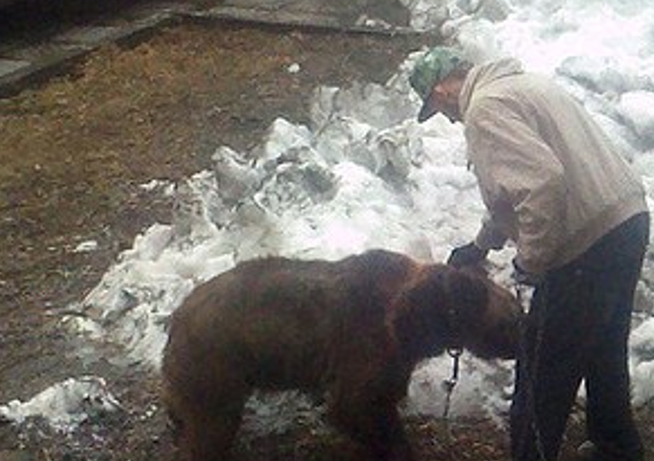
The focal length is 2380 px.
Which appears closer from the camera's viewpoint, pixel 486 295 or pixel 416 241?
pixel 486 295

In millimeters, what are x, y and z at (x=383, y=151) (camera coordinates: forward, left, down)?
(9719, -229, -321)

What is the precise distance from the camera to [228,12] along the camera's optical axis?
44.7 ft

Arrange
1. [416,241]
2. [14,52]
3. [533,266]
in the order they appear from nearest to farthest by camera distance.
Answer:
[533,266] < [416,241] < [14,52]

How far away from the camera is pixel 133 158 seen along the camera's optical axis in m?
11.1

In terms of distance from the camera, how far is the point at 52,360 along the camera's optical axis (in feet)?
28.9

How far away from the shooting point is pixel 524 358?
290 inches

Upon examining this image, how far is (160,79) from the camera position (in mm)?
12342

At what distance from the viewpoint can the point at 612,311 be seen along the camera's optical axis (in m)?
7.36

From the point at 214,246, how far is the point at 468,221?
3.26 feet

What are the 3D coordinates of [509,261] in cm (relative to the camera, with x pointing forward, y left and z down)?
(870, -67, 11)

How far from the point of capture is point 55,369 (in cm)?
873

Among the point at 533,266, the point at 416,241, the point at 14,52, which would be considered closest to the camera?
the point at 533,266

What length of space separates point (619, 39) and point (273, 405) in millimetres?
3356

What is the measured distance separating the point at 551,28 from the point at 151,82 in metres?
2.23

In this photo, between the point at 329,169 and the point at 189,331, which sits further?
the point at 329,169

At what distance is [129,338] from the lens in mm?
8897

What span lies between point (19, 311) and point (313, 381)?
7.09 feet

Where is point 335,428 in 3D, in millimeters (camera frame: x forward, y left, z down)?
(7538, -28, 626)

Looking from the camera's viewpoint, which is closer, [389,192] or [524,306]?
[524,306]

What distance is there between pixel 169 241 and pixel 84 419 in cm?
133

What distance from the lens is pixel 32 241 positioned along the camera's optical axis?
10111 mm

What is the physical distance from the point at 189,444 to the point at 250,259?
2.52 ft
